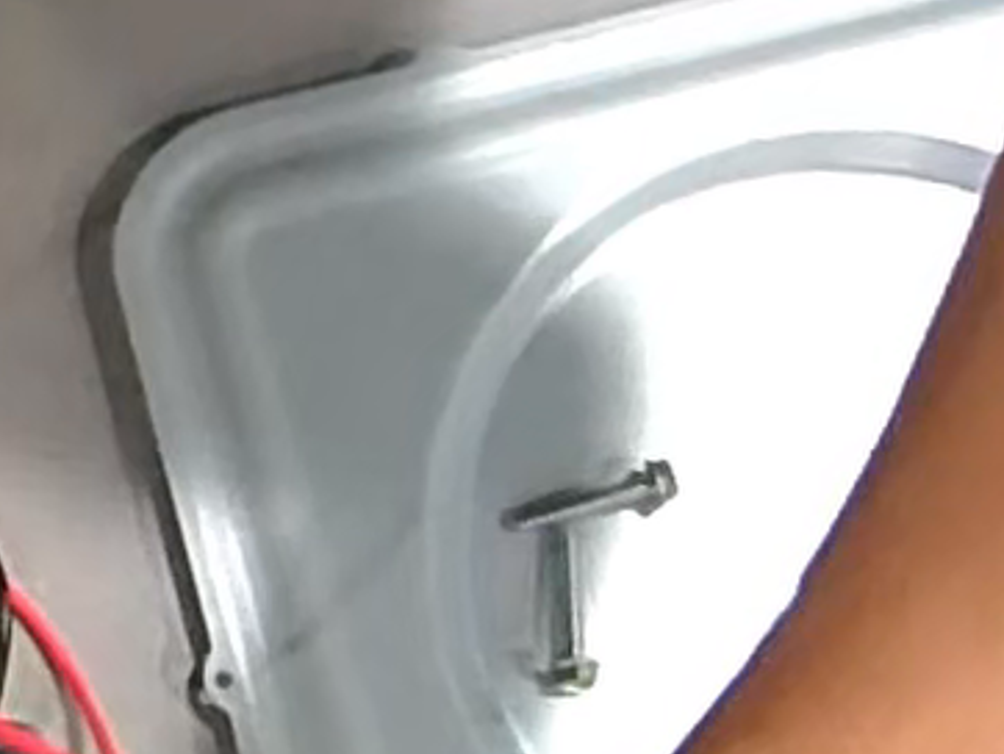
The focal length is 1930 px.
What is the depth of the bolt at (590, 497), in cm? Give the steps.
Edge pixels: (505, 531), (677, 477)
Real span ≈ 4.4 cm
Span in pixels = √((677 - 505)² + (531 - 477)²) = 180 px
Depth = focal length · real span / span in pixels = 1930 · 4.4 / 180 = 47.2 cm
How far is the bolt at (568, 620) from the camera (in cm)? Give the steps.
Edge pixels: (556, 525), (569, 698)
Real span ≈ 4.2 cm
Span in pixels = √((569 - 556)² + (698 - 525)²) = 173 px
Depth = focal length · real span / span in pixels = 1930 · 4.2 / 173 = 46.9 cm
